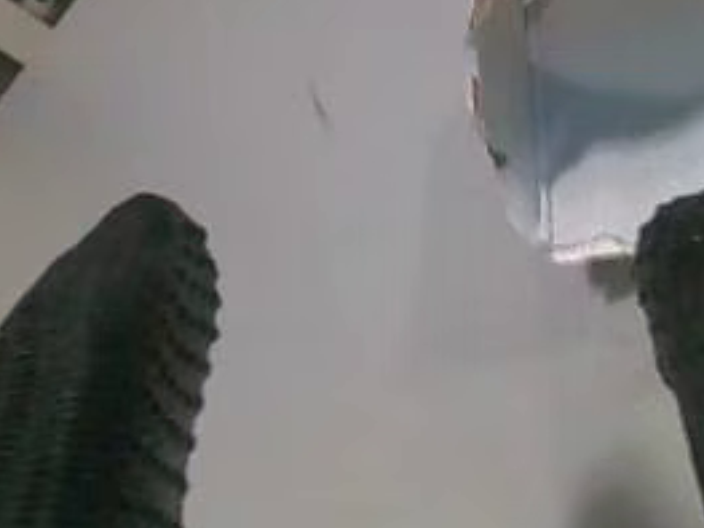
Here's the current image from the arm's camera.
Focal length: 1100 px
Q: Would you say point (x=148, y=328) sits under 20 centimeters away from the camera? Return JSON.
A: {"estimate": true}
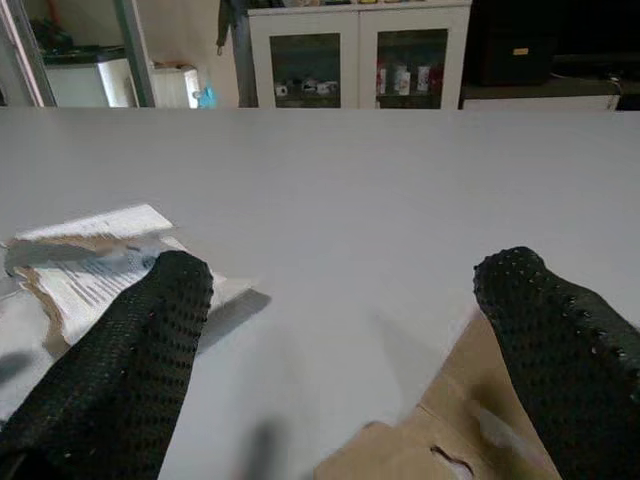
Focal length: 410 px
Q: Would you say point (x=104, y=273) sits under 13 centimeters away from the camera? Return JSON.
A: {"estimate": false}
